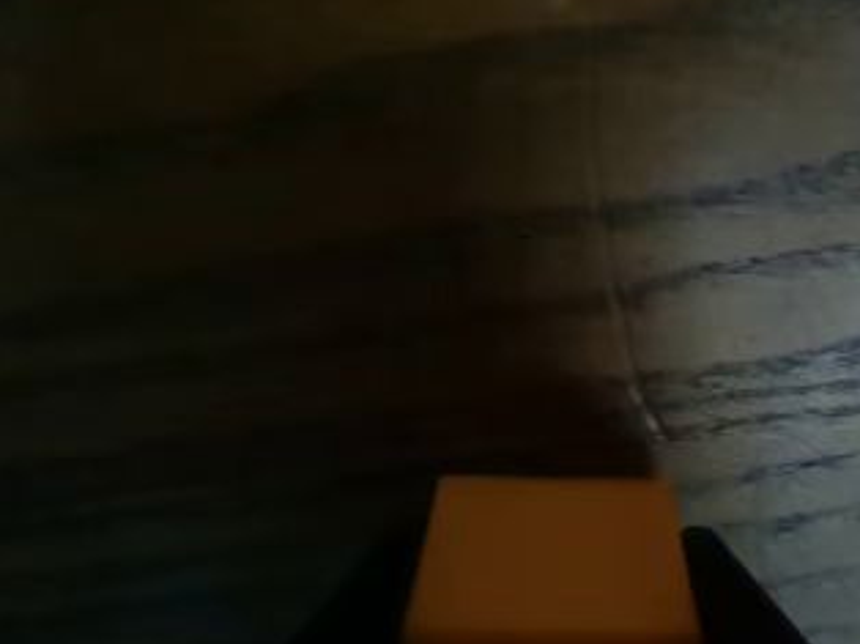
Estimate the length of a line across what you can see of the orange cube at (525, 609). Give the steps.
Physical size: about 2.4 cm
Endpoints: (409, 609), (694, 609)
Size in the image = 694 - 409 = 285 px
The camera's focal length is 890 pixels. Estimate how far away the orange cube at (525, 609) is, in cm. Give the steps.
Depth = focal length * physical size / size in the image = 890 * 2.4 / 285 = 7.5 cm
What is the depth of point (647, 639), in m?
0.07
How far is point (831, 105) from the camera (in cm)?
9.5
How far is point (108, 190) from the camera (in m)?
0.09
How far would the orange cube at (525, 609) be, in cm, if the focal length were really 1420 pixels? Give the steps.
Depth = focal length * physical size / size in the image = 1420 * 2.4 / 285 = 12.0 cm
